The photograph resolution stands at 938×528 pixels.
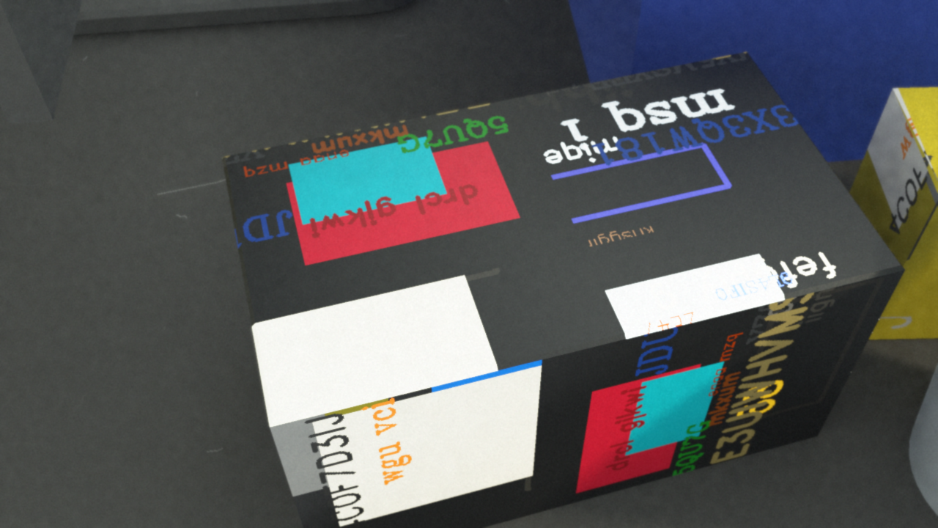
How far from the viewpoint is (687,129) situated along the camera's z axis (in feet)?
0.724

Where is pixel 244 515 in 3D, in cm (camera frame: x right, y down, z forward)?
(-5.4, 6.0, 23.7)

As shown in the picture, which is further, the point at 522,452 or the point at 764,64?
the point at 764,64

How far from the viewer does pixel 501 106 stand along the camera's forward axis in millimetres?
226

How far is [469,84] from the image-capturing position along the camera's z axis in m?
0.334

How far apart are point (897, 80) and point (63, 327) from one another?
245 millimetres

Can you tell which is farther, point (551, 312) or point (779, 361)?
point (779, 361)

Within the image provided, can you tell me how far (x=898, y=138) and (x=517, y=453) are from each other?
0.123 m

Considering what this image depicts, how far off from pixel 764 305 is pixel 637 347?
0.026 meters

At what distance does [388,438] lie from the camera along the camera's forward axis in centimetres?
19.0

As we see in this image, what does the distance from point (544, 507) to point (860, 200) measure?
0.393ft

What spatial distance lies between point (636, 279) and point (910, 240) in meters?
0.085

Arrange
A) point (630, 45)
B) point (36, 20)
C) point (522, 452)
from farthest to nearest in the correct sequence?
1. point (630, 45)
2. point (522, 452)
3. point (36, 20)

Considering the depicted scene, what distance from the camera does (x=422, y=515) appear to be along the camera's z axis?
21.9 cm

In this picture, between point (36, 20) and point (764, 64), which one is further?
point (764, 64)

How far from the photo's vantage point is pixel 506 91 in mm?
331

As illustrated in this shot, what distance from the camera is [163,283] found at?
0.281m

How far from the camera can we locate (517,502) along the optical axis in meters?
0.228

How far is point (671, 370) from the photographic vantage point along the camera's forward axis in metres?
0.200

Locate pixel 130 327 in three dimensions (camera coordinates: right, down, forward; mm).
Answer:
(-93, 17, 272)

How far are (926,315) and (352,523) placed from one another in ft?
0.514

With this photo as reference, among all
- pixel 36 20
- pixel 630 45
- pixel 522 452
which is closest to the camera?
pixel 36 20

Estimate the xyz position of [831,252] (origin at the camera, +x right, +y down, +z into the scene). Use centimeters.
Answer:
(7.2, -0.2, 19.8)
